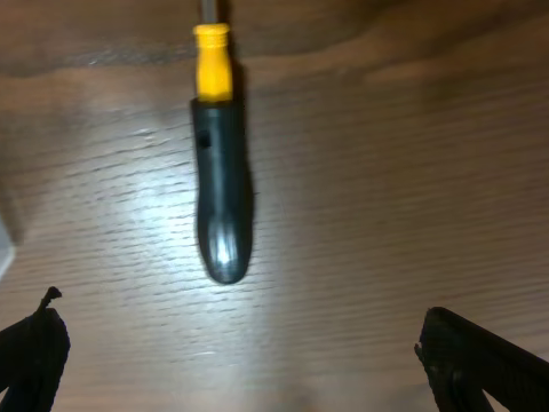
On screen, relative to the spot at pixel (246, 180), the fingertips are lower.
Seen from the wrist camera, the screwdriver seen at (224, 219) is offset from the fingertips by 0.006 meters to the left.
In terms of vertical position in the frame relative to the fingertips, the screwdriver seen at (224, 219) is further up.
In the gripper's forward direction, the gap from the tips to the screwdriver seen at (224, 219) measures 0.051 meters.
